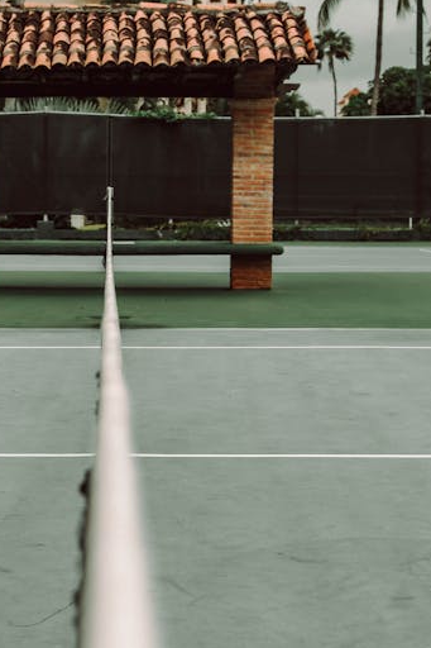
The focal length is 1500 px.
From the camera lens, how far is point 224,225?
32.8m

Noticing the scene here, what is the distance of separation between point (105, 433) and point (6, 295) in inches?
657

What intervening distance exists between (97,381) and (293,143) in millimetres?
23041

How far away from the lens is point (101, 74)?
1946 centimetres

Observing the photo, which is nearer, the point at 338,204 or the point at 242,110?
the point at 242,110

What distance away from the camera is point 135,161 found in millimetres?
32324

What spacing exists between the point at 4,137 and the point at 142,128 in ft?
9.82

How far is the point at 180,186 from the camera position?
3245 centimetres

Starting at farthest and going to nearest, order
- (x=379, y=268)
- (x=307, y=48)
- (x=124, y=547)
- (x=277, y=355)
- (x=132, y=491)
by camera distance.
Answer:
(x=379, y=268) → (x=307, y=48) → (x=277, y=355) → (x=132, y=491) → (x=124, y=547)

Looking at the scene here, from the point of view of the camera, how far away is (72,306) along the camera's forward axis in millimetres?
17049

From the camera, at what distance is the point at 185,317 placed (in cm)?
1575

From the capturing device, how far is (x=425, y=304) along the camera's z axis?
17445 millimetres

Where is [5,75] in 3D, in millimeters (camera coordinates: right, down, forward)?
(-2641, -3131, 18625)

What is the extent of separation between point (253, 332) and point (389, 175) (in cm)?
1958

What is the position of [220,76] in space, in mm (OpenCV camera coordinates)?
(73, -3396, 20473)

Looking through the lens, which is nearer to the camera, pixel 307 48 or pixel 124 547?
pixel 124 547

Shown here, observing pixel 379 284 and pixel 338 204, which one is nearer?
pixel 379 284

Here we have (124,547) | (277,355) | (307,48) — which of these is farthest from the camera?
(307,48)

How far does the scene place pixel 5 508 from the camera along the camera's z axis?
6.42 meters

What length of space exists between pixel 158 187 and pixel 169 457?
2502 centimetres

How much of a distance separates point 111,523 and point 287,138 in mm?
31825

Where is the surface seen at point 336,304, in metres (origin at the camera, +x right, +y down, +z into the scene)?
(1.40, -0.23, 17.46)

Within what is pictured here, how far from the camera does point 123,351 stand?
484 inches
